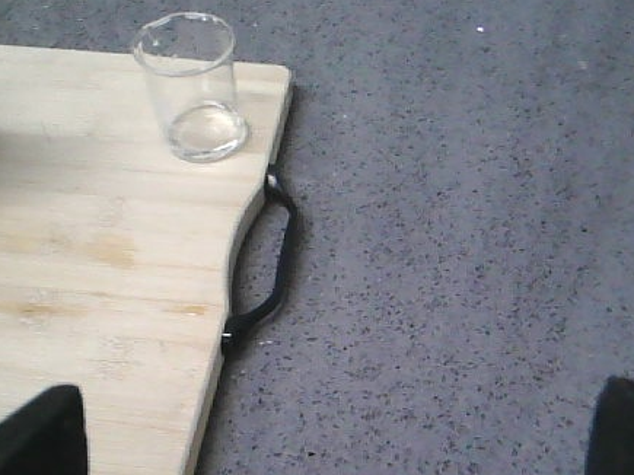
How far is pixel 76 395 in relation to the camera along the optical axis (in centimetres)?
10.8

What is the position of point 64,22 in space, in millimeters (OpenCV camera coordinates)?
(-171, -146, 497)

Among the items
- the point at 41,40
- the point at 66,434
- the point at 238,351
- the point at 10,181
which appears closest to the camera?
the point at 66,434

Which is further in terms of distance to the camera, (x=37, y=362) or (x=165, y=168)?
(x=165, y=168)

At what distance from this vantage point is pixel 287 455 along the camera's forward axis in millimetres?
289

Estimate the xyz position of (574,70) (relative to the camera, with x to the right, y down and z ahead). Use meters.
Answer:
(0.165, -0.107, 0.451)

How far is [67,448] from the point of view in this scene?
9.6 cm

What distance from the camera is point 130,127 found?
400mm

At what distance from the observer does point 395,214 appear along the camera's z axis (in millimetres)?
374

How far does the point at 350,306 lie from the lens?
336 millimetres

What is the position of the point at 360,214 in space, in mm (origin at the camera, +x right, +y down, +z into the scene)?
(23, -12, 375)

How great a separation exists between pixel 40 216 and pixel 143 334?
0.095m

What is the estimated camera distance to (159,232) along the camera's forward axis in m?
0.348

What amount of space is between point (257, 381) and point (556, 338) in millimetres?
136

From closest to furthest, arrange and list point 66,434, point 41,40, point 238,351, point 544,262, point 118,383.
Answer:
point 66,434
point 118,383
point 238,351
point 544,262
point 41,40

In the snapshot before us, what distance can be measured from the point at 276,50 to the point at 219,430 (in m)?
0.268

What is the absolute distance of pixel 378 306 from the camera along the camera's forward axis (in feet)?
1.102

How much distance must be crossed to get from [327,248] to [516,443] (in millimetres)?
131

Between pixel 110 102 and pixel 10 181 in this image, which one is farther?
pixel 110 102

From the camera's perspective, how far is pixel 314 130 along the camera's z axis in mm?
421

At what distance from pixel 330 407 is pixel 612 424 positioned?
0.212 meters

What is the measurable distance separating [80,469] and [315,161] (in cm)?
31.6

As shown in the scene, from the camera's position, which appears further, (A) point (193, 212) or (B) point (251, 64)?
(B) point (251, 64)
